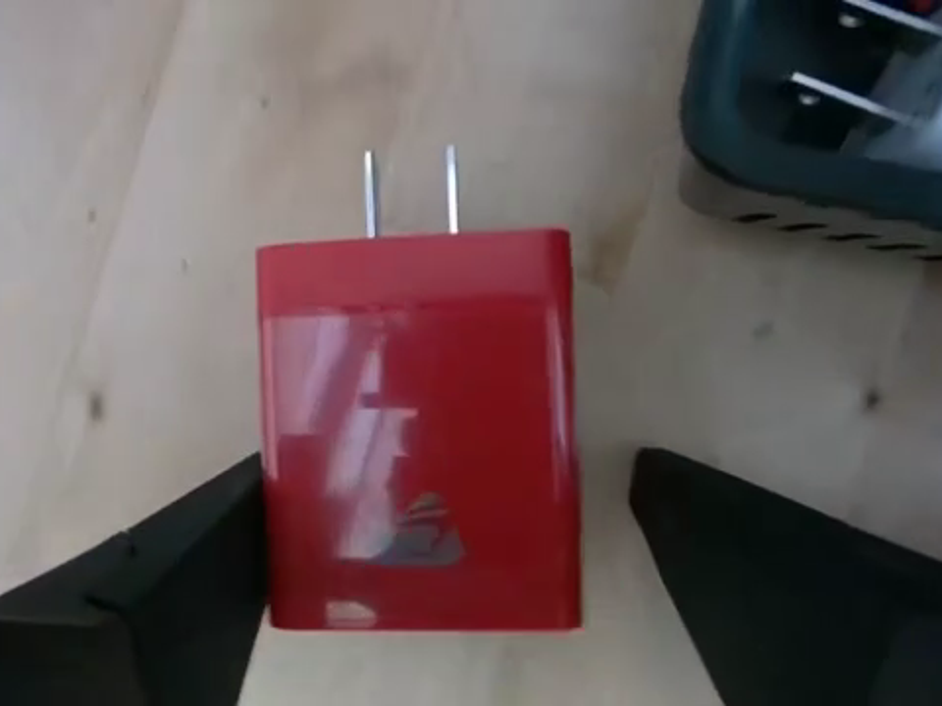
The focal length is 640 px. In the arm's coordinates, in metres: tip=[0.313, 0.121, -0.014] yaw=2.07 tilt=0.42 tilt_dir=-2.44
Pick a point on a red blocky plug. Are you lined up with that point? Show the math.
Red blocky plug: at (417, 422)
Going straight down, the gripper lands at: (460, 470)
Offset right in the image ≈ -0.006 m
Offset up in the image ≈ 0.009 m
Image right, in the arm's axes = (cos(yaw), sin(yaw)) = (cos(2.07), sin(2.07)) = (-0.479, 0.878)
Image up, in the arm's axes = (-sin(yaw), cos(yaw)) = (-0.878, -0.479)
Move = offset right · image right + offset up · image up = -0.006 · (-0.479, 0.878) + 0.009 · (-0.878, -0.479) = (-0.005, -0.010) m
Goal = tip + move = (0.313, 0.121) + (-0.005, -0.010) = (0.308, 0.111) m
Length of the move = √((-0.005)² + (-0.010)²) = 0.011 m
Lined up (within 0.02 m)? 0.011 < 0.02, so yes
